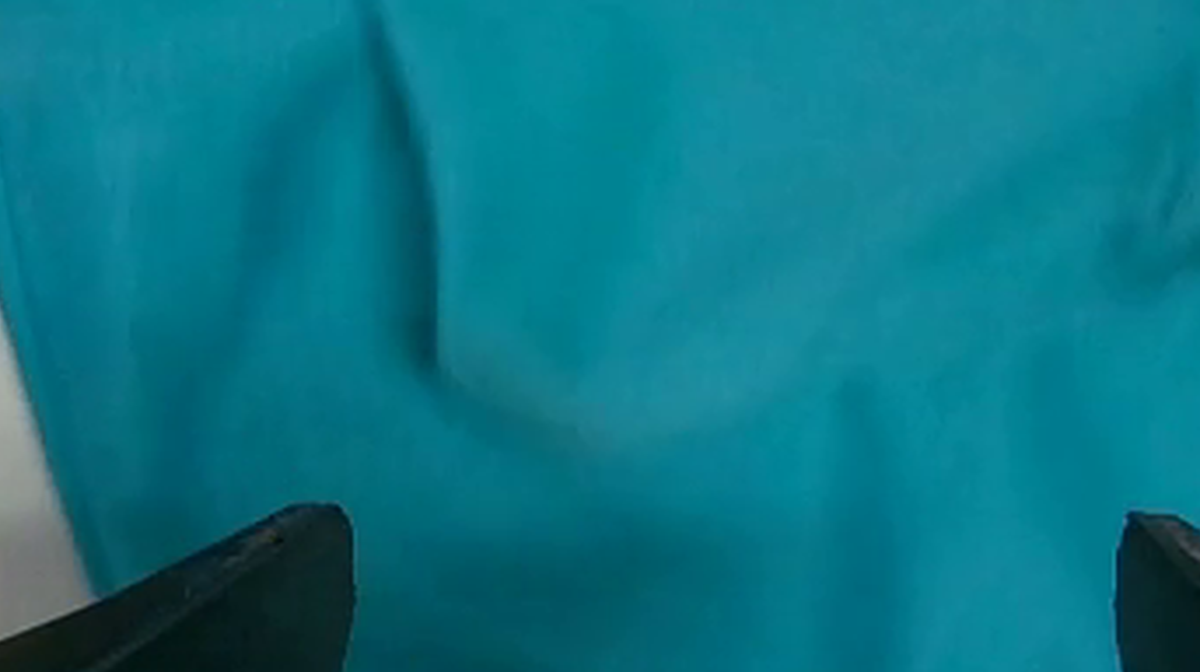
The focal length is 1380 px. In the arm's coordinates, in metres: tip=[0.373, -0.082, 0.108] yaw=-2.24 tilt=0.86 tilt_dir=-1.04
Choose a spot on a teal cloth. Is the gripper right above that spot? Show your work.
Teal cloth: pixel (750, 85)
Where the gripper would land: (549, 440)
Error right in the picture ≈ 0.035 m
Error up in the picture ≈ 0.059 m
Picture right, in the arm's axes = (cos(yaw), sin(yaw)) = (cos(-2.24), sin(-2.24)) = (-0.620, -0.784)
Picture up, in the arm's axes = (-sin(yaw), cos(yaw)) = (0.784, -0.620)
Move = error right · picture right + error up · picture up = 0.035 · (-0.620, -0.784) + 0.059 · (0.784, -0.620) = (0.025, -0.064) m
Target = tip + move = (0.373, -0.082) + (0.025, -0.064) = (0.398, -0.146) m
Length of the move = √(0.025² + (-0.064)²) = 0.069 m
Lined up (within 0.02 m)? 0.069 ≥ 0.02, so no
